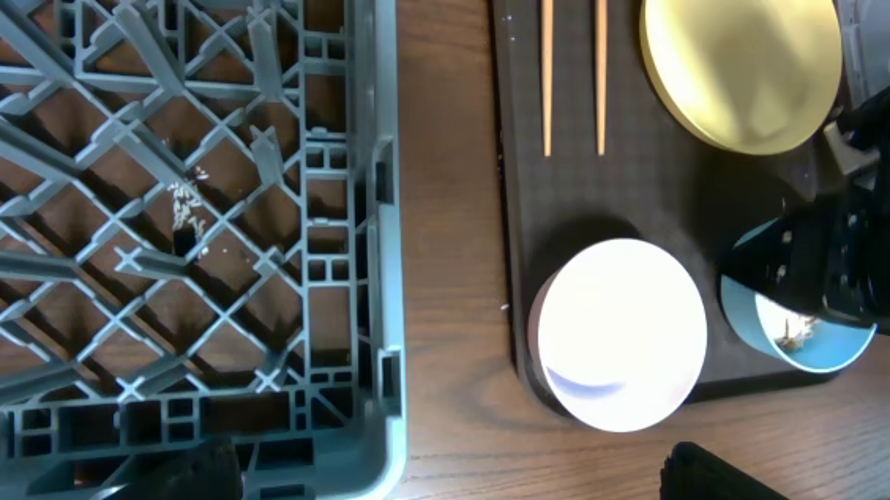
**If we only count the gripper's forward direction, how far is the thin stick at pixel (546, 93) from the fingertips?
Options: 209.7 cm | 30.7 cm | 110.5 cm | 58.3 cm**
30.7 cm

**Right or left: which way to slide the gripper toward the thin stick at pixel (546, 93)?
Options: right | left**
right

